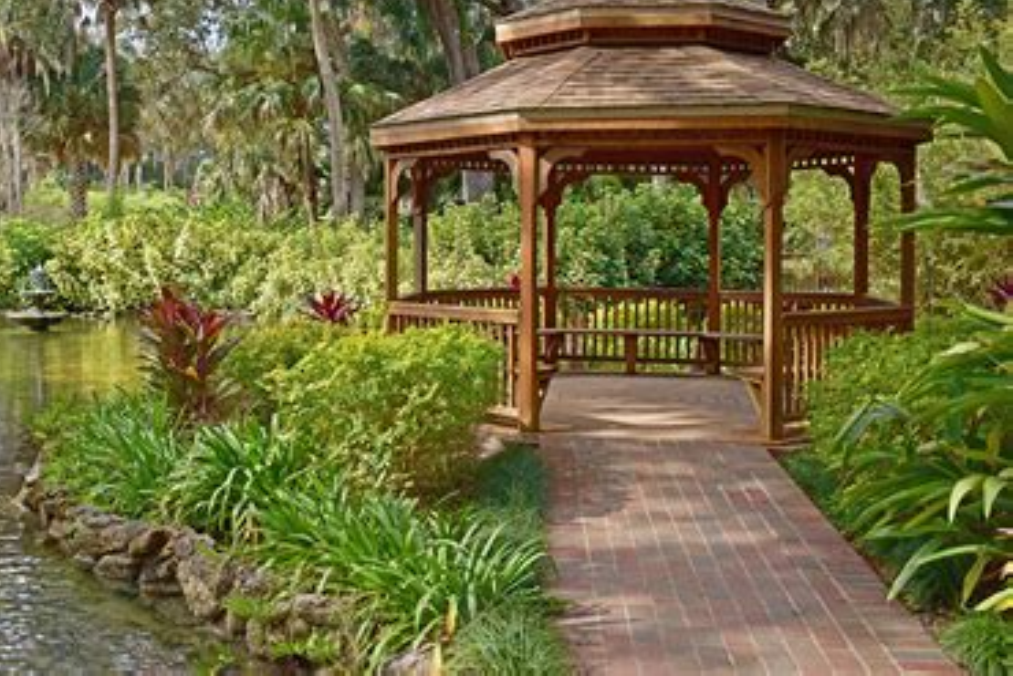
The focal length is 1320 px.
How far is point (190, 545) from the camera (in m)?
8.508
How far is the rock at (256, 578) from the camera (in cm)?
766.0
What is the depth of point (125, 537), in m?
9.047
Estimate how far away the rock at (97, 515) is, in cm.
943.8
